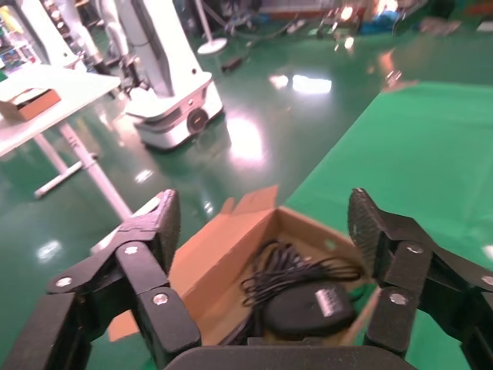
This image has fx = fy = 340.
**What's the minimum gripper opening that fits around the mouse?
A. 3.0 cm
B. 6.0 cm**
B

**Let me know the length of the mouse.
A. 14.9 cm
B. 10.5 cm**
B

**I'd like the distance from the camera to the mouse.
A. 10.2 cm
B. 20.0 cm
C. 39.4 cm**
C

